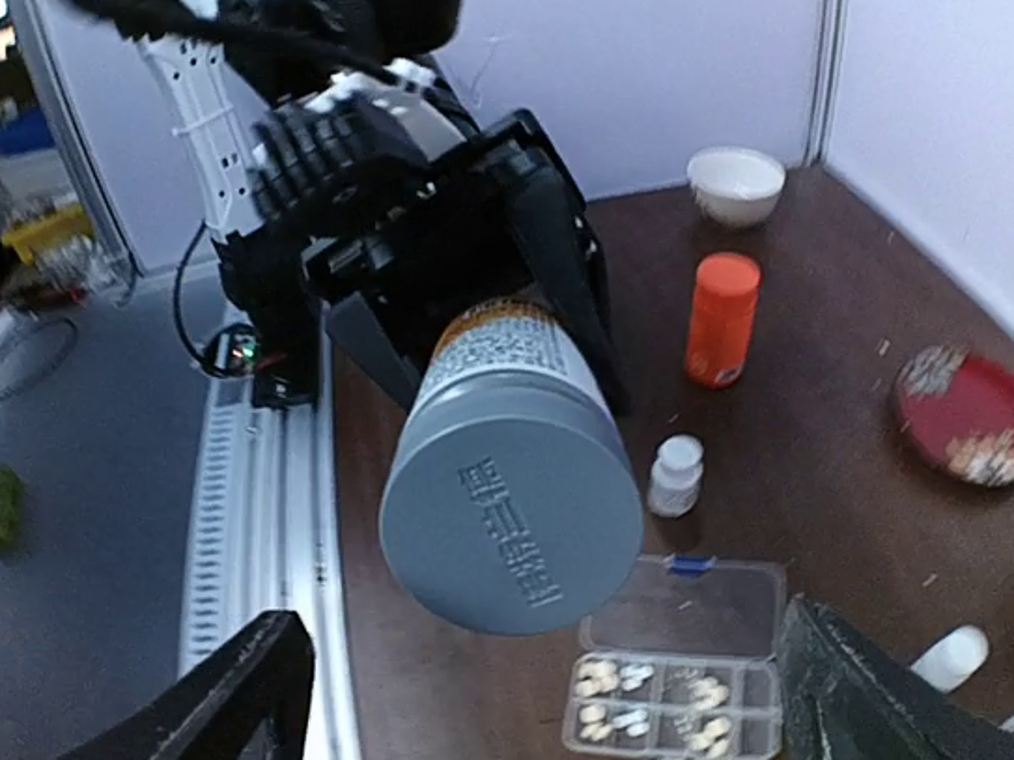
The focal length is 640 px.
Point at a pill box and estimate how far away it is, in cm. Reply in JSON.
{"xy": [697, 622], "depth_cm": 38.1}
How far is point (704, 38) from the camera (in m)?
0.77
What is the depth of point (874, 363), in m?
0.55
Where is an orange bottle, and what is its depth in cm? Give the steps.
Location: (725, 277)
Endpoints: (691, 316), (752, 324)
Apparent span = sqrt((752 - 691)^2 + (324 - 316)^2) = 62 px
Physical span: about 5.1 cm
Depth = focal length * physical span / apparent span = 640 * 5.1 / 62 = 52.6 cm
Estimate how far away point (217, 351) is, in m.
0.62
